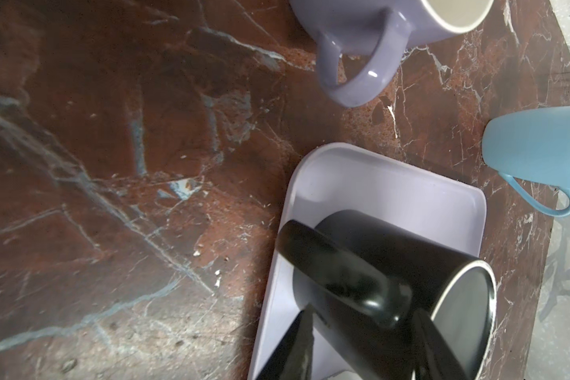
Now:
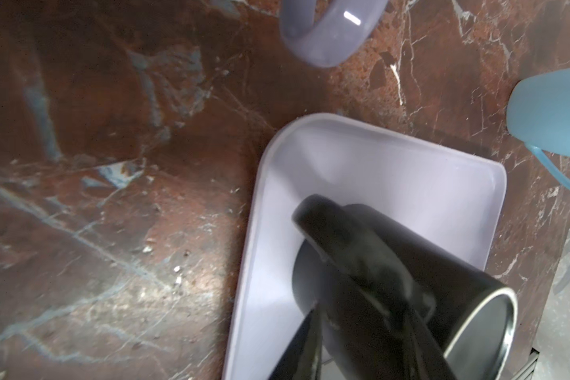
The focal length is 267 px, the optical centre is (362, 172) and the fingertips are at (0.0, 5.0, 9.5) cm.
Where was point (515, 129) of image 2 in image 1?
[490, 160]
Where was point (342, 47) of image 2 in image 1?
[366, 95]
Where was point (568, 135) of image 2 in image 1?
[531, 162]
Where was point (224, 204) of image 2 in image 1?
[258, 217]
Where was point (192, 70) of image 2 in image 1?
[243, 108]
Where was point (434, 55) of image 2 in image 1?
[421, 99]
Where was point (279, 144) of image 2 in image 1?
[304, 168]
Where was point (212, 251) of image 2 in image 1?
[246, 258]
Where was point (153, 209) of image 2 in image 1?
[205, 219]
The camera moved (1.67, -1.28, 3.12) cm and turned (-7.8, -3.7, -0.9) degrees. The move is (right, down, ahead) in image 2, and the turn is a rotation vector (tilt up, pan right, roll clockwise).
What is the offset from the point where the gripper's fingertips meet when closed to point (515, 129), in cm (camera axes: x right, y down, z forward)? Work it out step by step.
In image 1: (490, 160)
Lens distortion: small
Without the rotation = (490, 160) rotated by (7.8, 3.7, 0.9) degrees = (515, 124)
Parallax in y = 124 - 129 = -5 px, too small to triangulate
Depth by eye ≈ 28.6 cm
Right of the camera ≈ 16.4 cm
Down from the camera ≈ -4.3 cm
From the fingertips = (right, down, depth) - fingertips = (16.4, -4.3, 28.6) - (0.0, 5.0, 9.5) = (16.4, -9.3, 19.1) cm
If I closed now, would that point be between the fingertips? no
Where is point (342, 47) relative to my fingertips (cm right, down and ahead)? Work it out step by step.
In image 1: (366, 95)
Lens distortion: small
Without the rotation = (366, 95) rotated by (7.8, 3.7, 0.9) degrees = (386, 54)
Parallax in x = 386 - 342 = 44 px
Pixels from centre = 386 - 362 = 24 px
Depth = (focal length * move right - pixels from centre * move ahead) / parallax = (267 * 1.67 - 24 * 3.12) / 44 = (445.89 - 74.88) / 44 = 371.01 / 44 = 8.4 cm
Right of the camera ≈ -0.6 cm
Down from the camera ≈ -3.7 cm
From the fingertips = (right, down, depth) - fingertips = (-0.6, -3.7, 8.4) - (0.0, 5.0, 9.5) = (-0.6, -8.7, -1.1) cm
If I closed now, would that point be between the fingertips? no
